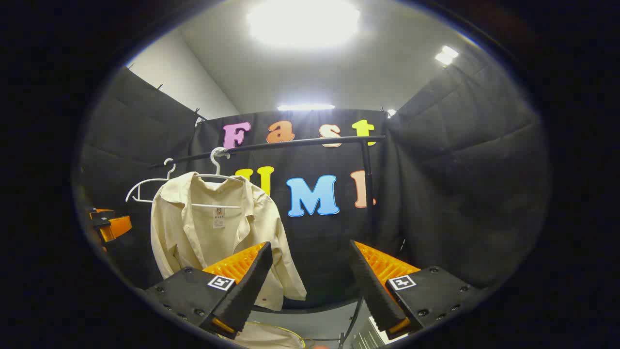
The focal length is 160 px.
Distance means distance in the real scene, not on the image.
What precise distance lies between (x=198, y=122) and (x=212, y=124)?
0.225 metres

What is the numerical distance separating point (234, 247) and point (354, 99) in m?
2.975

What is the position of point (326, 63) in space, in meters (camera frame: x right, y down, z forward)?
(0.224, -1.889, 1.669)

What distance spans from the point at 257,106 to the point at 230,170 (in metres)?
2.247

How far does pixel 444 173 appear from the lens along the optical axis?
0.608m

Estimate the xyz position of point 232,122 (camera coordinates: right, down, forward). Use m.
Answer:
(-0.711, -0.568, 1.197)

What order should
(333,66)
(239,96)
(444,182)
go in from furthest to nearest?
(239,96) → (333,66) → (444,182)

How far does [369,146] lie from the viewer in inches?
44.02

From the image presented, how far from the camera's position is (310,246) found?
95.5 centimetres

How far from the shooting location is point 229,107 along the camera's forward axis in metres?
2.433

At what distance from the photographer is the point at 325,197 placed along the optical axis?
1033 millimetres

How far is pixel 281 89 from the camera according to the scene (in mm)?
2262

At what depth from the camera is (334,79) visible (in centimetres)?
200.5

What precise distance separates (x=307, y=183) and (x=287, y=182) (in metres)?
0.135

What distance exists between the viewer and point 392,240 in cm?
92.2

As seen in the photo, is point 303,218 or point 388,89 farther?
point 388,89

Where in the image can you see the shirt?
(172,218)

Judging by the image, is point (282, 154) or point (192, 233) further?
point (282, 154)
